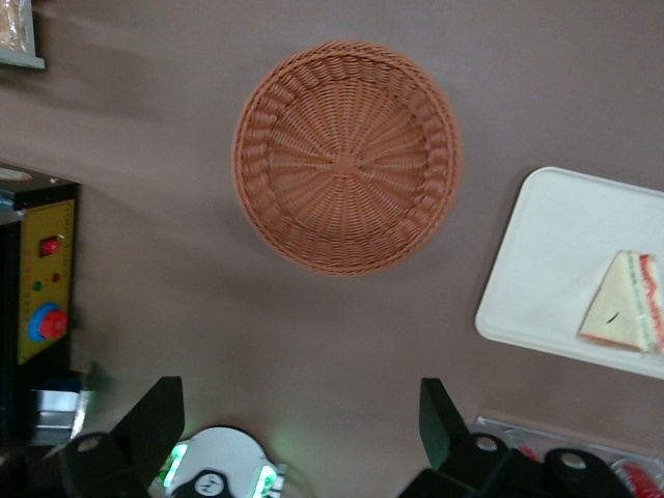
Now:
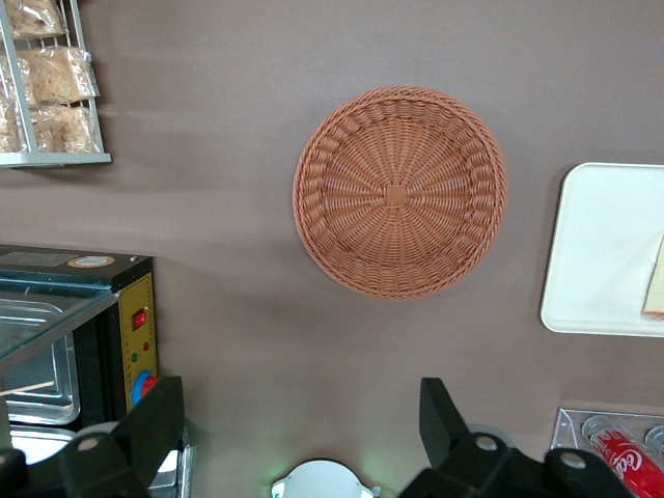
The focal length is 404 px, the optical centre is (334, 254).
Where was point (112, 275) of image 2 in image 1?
[16, 190]
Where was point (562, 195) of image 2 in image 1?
[520, 197]
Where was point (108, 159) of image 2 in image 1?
[41, 65]
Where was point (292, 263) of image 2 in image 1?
[227, 217]
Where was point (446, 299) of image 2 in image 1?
[382, 284]
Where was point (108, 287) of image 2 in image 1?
[9, 203]
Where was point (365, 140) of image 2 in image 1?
[322, 98]
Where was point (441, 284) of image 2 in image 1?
[375, 266]
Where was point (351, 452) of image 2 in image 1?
[262, 425]
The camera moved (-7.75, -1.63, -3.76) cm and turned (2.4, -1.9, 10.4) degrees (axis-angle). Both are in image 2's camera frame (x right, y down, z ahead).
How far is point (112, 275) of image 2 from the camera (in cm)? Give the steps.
In image 1: (16, 190)
Lens distortion: small
Without the rotation = (16, 190) rotated by (-2.4, 1.9, -10.4) degrees = (33, 264)
Parallax in x = 33 - 112 = -79 px
Pixels from centre = 33 - 334 = -301 px
Depth = (focal length * move right - pixels from centre * move ahead) / parallax = (404 * (-7.75) - (-301) * (-3.76)) / (-79) = (-3131 - 1131.76) / (-79) = -4262.76 / (-79) = 54.0 cm
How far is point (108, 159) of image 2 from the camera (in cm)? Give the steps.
In image 1: (41, 65)
Lens distortion: small
Without the rotation = (41, 65) rotated by (-2.4, 1.9, -10.4) degrees = (39, 142)
Parallax in x = 39 - 108 = -69 px
Pixels from centre = 39 - 334 = -295 px
Depth = (focal length * move right - pixels from centre * move ahead) / parallax = (404 * (-7.75) - (-295) * (-3.76)) / (-69) = (-3131 - 1109.2) / (-69) = -4240.2 / (-69) = 61.5 cm
